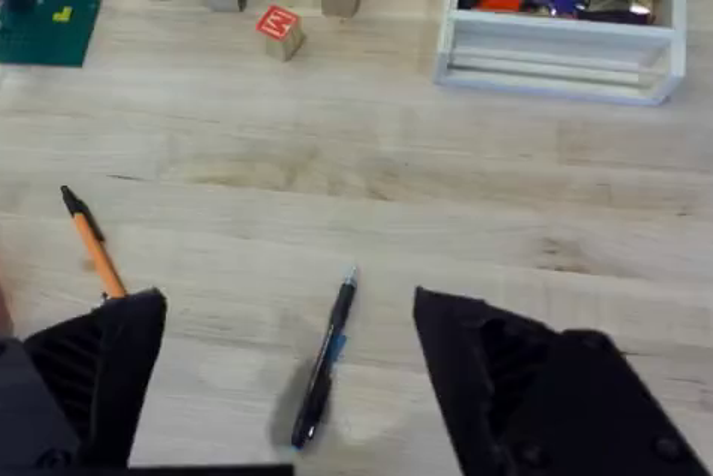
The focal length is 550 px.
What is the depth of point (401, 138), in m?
0.466
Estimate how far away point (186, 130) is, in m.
0.494
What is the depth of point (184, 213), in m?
0.469
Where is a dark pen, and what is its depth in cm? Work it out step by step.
Pixel: (323, 359)
Endpoints: (298, 450), (357, 275)
Size in pixels = √((357 − 298)² + (450 − 275)²) = 185 px
Physical size ≈ 13.8 cm
Distance from the camera = focal length × physical size ÷ size in pixels = 550 × 13.8 ÷ 185 = 41.0 cm
